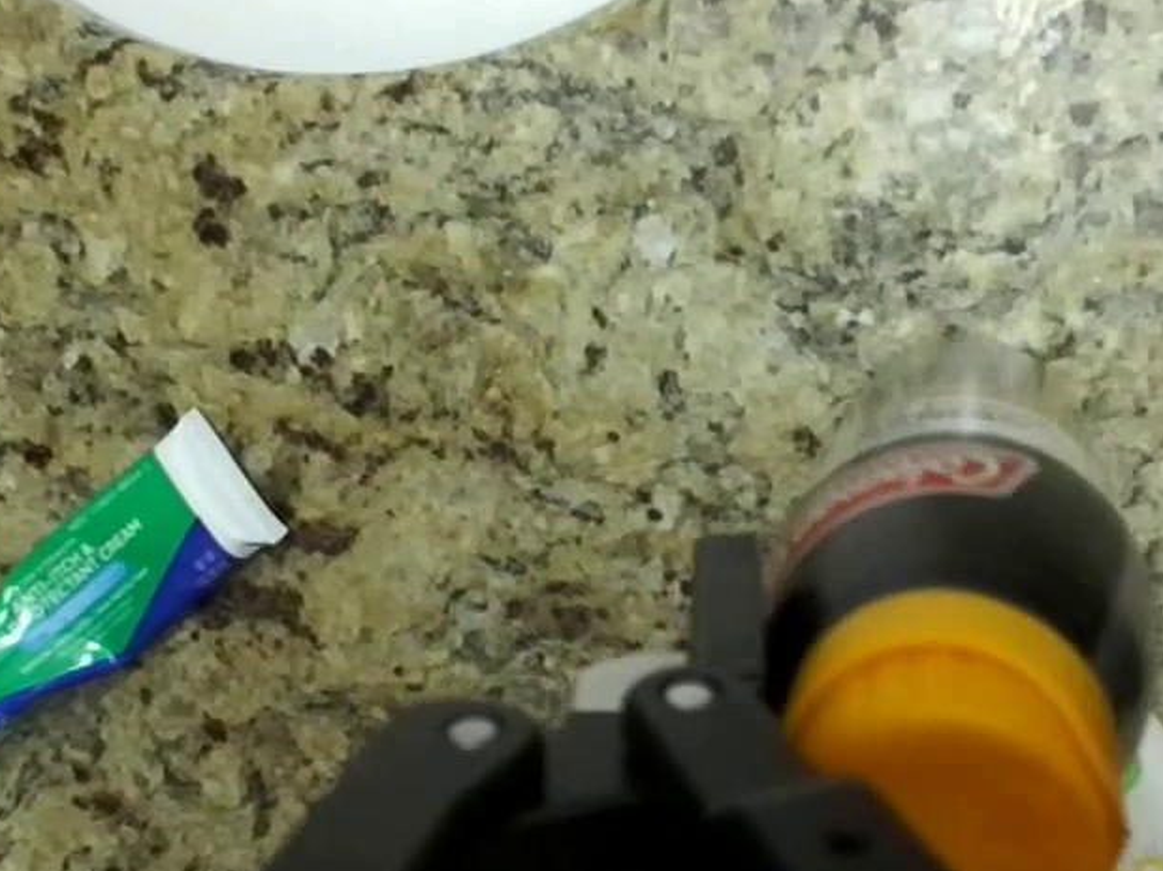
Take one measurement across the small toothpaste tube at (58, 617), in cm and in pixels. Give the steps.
True size ≈ 3.4 cm
Edge pixels: (16, 567), (107, 675)
Size in the image = √((107 - 16)² + (675 - 567)²) = 141 px
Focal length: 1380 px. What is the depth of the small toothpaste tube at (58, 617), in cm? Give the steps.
Depth = focal length × true size / size in the image = 1380 × 3.4 / 141 = 33.3 cm
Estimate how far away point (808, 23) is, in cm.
29.5
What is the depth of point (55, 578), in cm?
32.6
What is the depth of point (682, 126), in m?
0.30
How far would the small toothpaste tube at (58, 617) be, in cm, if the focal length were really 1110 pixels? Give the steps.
Depth = focal length × true size / size in the image = 1110 × 3.4 / 141 = 26.8 cm
